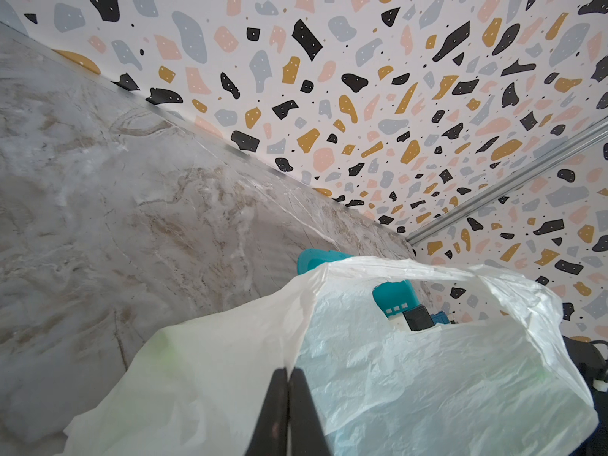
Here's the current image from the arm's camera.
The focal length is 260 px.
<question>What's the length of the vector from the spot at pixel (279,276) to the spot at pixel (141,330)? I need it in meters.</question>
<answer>0.200</answer>
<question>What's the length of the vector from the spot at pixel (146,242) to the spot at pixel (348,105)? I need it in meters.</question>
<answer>0.410</answer>
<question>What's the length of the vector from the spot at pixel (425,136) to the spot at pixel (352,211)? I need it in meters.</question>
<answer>0.236</answer>
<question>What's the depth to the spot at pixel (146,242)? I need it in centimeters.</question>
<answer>28.3</answer>
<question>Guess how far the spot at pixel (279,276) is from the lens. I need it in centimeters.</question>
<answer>39.7</answer>
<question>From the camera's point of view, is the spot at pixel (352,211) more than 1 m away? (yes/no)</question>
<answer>no</answer>
